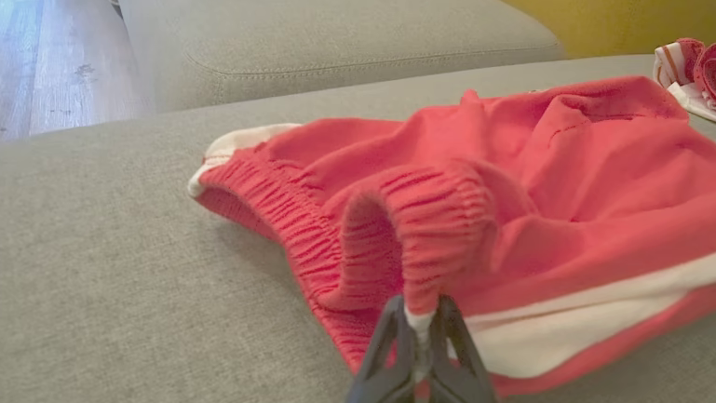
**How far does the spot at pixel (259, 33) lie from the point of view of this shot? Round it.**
About 57 cm from the camera.

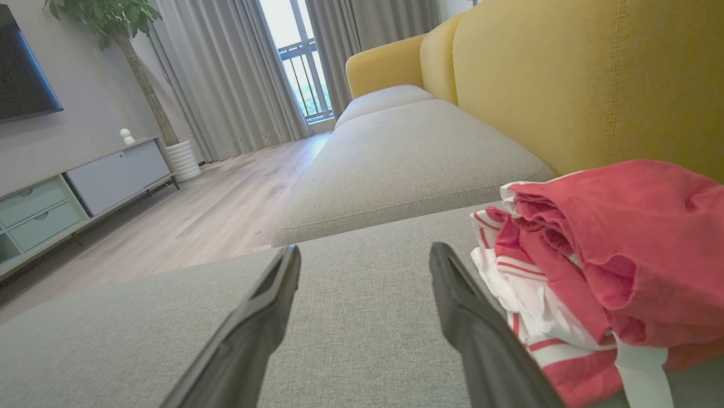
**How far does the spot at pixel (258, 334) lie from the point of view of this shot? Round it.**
About 7 cm from the camera.

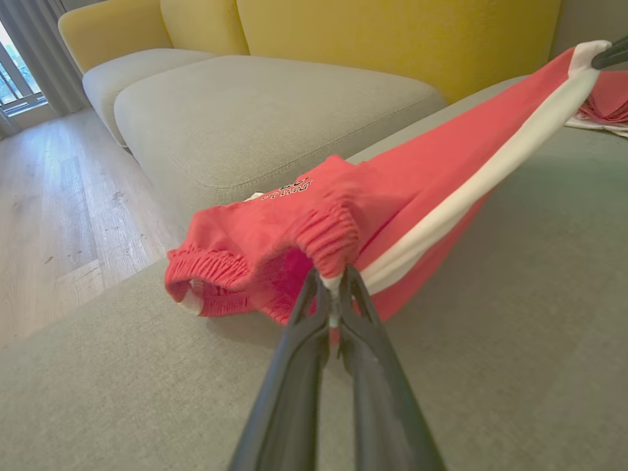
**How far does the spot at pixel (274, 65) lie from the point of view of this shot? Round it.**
About 99 cm from the camera.

